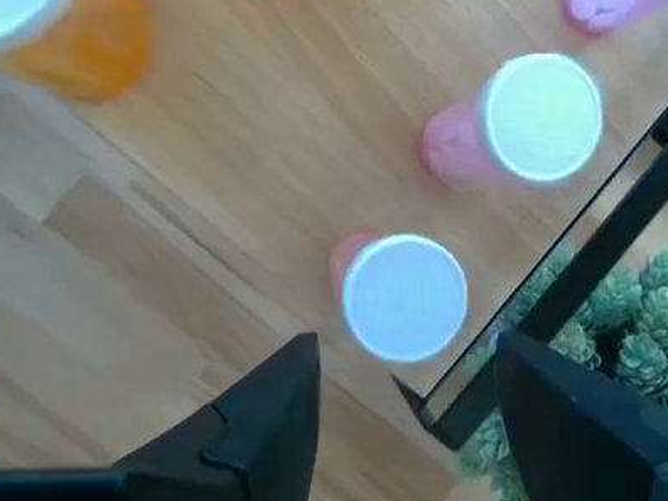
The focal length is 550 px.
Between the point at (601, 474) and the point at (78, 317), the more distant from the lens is the point at (78, 317).
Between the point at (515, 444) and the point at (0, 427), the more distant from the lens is the point at (0, 427).
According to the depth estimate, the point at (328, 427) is 33 centimeters from the camera.
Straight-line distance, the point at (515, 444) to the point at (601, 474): 3 centimeters.
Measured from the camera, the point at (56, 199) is 30 centimeters away.
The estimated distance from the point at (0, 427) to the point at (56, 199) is 13 centimeters.
